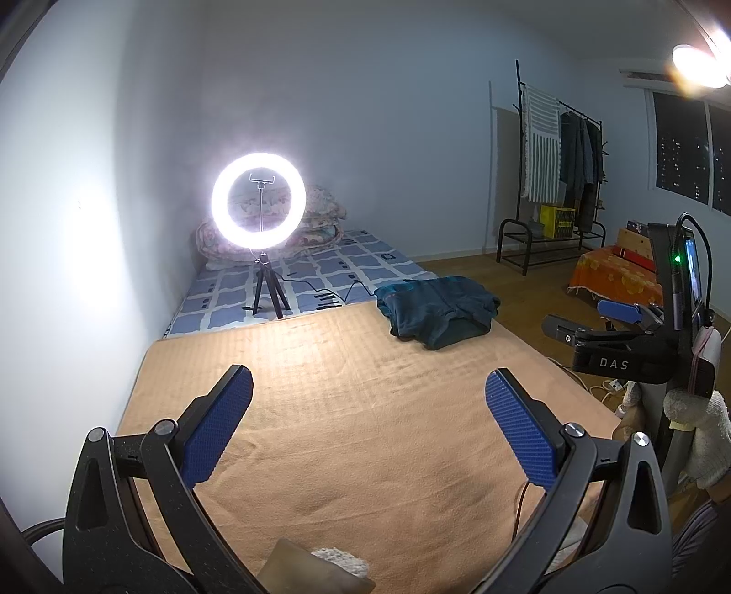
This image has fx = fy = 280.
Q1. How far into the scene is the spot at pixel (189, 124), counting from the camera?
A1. 104.9 cm

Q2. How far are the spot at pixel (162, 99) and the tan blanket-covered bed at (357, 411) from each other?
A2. 122.4 cm

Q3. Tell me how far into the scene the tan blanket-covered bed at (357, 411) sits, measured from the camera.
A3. 48.8 cm

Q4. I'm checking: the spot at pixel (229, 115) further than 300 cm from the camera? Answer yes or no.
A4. no

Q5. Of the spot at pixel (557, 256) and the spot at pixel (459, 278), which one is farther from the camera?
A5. the spot at pixel (557, 256)

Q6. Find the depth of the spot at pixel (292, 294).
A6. 97.8 cm

